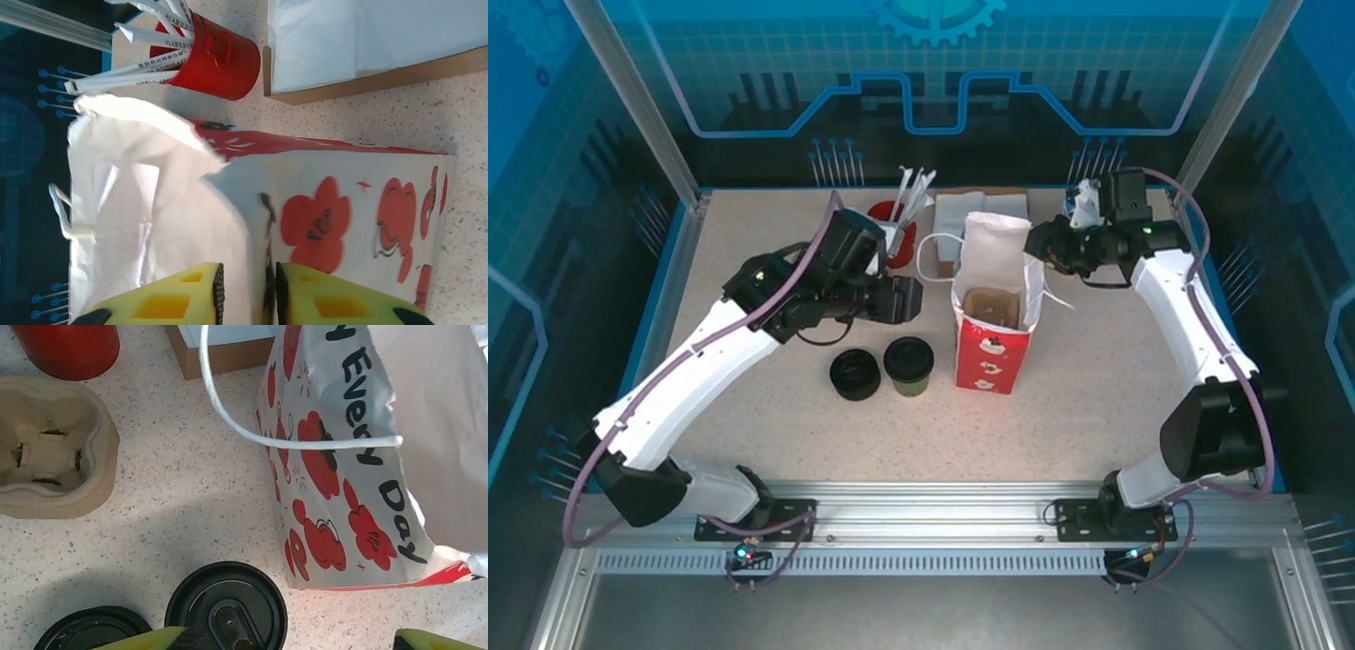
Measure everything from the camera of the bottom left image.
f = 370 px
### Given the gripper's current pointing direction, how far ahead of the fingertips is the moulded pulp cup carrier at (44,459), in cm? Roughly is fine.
23 centimetres

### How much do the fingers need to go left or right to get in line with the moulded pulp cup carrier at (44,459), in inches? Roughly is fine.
left 8 inches

